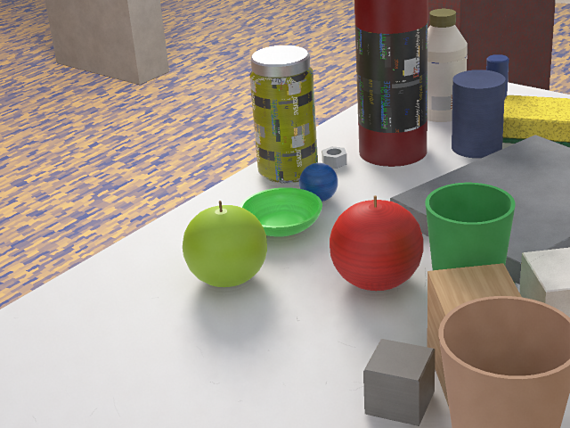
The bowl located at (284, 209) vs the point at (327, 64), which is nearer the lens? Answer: the bowl located at (284, 209)
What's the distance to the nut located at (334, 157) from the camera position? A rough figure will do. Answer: roughly 106 centimeters
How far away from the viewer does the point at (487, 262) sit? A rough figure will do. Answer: roughly 75 centimeters
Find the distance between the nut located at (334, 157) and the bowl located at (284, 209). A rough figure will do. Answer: roughly 11 centimeters
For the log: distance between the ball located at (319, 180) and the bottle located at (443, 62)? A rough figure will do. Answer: roughly 25 centimeters
